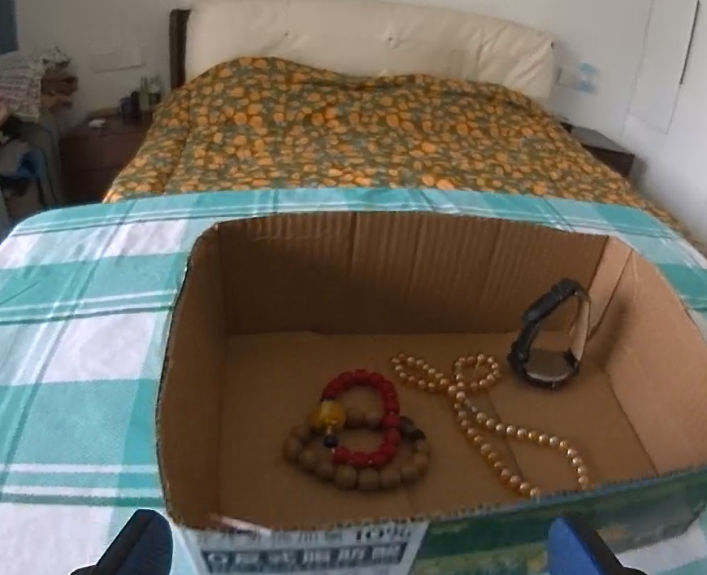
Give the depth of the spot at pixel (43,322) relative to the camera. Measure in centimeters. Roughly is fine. about 36 centimeters
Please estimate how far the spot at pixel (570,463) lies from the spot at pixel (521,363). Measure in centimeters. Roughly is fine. about 8 centimeters
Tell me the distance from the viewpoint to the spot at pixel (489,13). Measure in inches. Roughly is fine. about 84 inches
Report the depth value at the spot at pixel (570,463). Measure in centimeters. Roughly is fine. about 27 centimeters
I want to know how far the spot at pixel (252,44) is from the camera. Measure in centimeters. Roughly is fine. about 192 centimeters
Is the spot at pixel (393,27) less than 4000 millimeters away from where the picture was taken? yep
